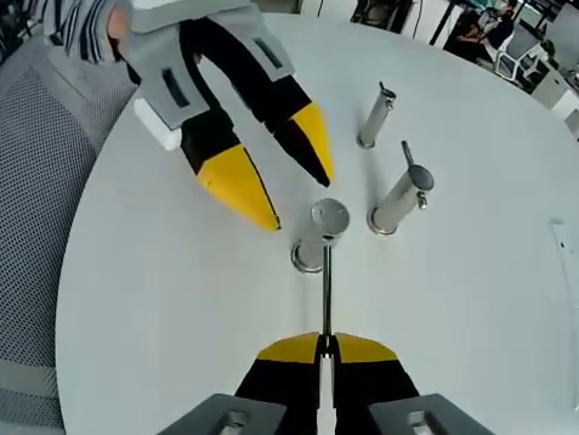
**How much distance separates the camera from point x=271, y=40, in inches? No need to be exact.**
5 inches

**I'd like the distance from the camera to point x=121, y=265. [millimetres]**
161 millimetres

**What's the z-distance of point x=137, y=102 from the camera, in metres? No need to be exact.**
0.10 metres

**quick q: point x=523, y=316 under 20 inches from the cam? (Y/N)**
Y

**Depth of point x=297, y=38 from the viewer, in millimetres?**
333 millimetres

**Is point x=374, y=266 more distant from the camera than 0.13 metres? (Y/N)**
Y

